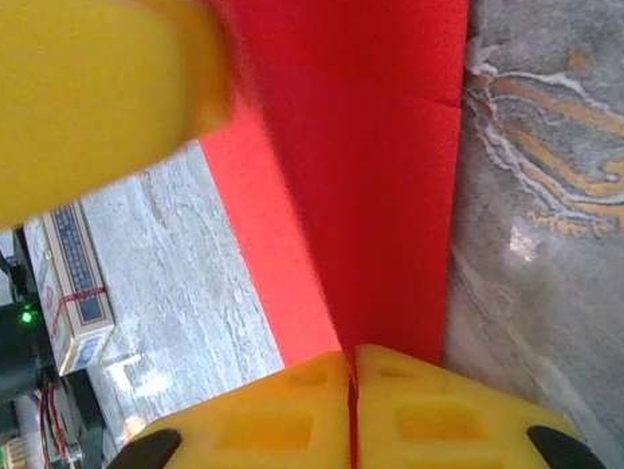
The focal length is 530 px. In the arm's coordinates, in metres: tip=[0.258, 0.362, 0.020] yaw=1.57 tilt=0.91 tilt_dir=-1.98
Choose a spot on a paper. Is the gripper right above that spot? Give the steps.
Paper: pixel (362, 93)
Going straight down, the gripper lands at: (379, 362)
Gap right in the image ≈ 0.008 m, ignoring height (the point only appears left of the landing spot because of the viewpoint)
Gap up in the image ≈ 0.049 m
Image right, in the arm's axes = (cos(yaw), sin(yaw)) = (cos(1.57), sin(1.57)) = (0.001, 1.000)
Image up, in the arm's axes = (-sin(yaw), cos(yaw)) = (-1.000, 0.001)
Move = gap right * image right + gap up * image up = 0.008 * (0.001, 1.000) + 0.049 * (-1.000, 0.001) = (-0.049, 0.008) m
New position = tip + move = (0.258, 0.362) + (-0.049, 0.008) = (0.209, 0.370) m
Distance to move = sqrt((-0.049)^2 + 0.008^2) = 0.050 m
Lined up (within 0.02 m)? 0.050 >= 0.02, so no
